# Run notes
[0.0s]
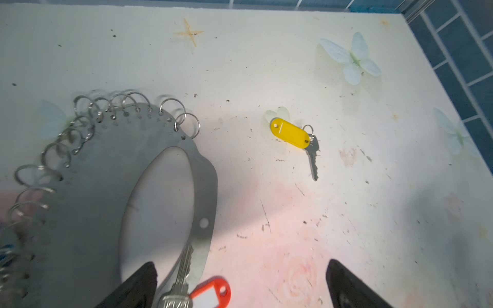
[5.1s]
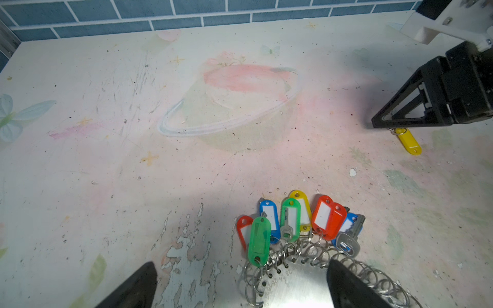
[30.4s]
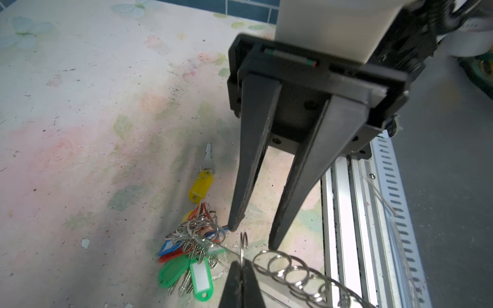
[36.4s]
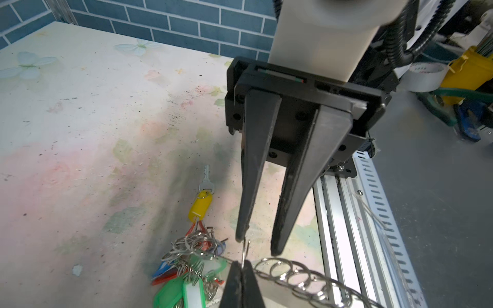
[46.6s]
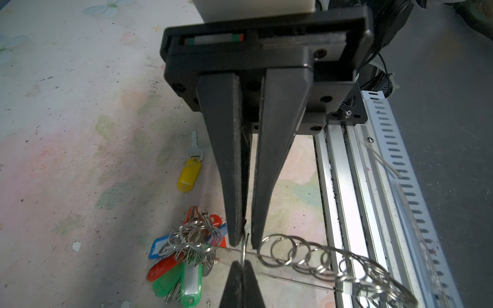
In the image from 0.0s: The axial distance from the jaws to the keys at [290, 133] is 13.4 centimetres.
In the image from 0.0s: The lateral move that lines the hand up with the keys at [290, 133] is 6.2 centimetres to the right.
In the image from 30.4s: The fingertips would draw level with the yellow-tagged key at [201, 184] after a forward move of 15.7 centimetres.
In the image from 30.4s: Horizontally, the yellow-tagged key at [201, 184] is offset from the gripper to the left.
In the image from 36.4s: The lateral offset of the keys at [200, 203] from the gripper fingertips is 5.6 centimetres to the left.
